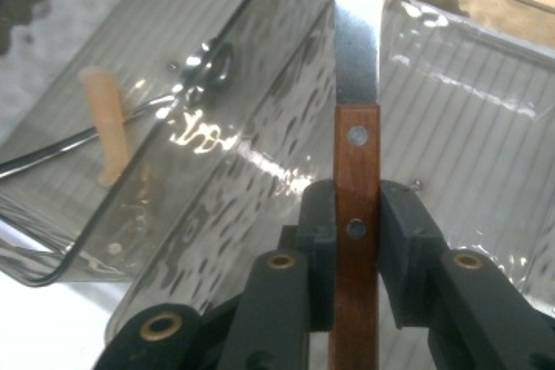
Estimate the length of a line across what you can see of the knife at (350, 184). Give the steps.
True size ≈ 1.1 cm
Endpoints: (335, 184), (378, 185)
Apparent size = √((378 - 335)² + (185 - 184)²) = 43 px
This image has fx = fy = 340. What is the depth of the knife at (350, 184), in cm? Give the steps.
Distance = focal length × true size / apparent size = 340 × 1.1 / 43 = 8.7 cm
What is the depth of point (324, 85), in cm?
22.2
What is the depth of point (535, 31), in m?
0.22
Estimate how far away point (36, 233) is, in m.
0.20
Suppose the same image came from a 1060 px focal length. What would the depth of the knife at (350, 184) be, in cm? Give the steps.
Distance = focal length × true size / apparent size = 1060 × 1.1 / 43 = 27.1 cm
